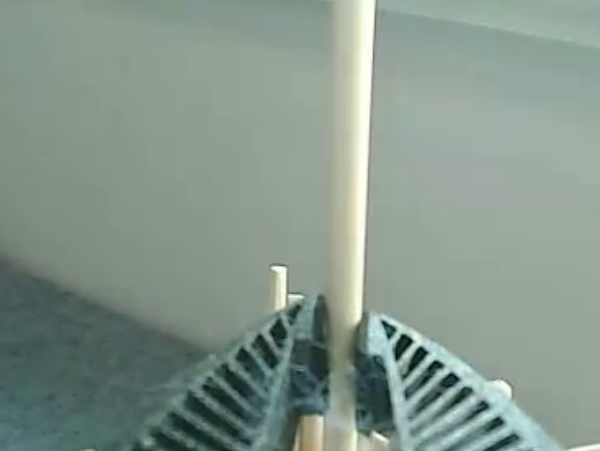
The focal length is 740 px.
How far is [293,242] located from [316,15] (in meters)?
0.137

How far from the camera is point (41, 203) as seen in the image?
1.894 feet

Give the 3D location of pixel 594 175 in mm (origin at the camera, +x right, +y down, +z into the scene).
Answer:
(141, -24, 339)

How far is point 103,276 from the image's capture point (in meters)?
0.561

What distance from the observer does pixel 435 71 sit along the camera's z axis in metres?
0.370

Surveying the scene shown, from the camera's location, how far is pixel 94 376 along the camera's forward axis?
1.621ft

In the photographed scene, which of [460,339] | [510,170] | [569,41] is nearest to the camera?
[569,41]

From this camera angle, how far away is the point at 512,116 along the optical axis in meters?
0.354

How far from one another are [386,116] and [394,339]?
288 millimetres

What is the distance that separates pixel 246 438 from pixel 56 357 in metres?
0.445

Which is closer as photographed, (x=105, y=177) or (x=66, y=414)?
(x=66, y=414)

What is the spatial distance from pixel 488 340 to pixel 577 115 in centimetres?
13.4

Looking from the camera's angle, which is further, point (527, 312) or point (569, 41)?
point (527, 312)

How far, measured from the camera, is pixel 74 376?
49.3 centimetres

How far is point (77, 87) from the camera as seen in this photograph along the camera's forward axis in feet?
1.704

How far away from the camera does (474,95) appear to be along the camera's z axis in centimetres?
36.2

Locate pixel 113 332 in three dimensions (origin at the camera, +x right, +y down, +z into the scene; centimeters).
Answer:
(-13.0, 7.5, 54.5)

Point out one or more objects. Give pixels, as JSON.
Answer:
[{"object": "single upright chopstick", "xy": [352, 33]}]
